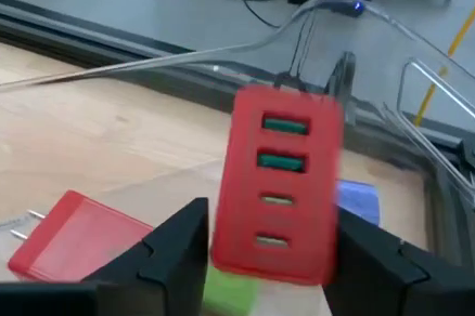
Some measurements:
On the wrist cam picture, the red charger is away from where the fingers aim, vertically, by 0.020 m up.
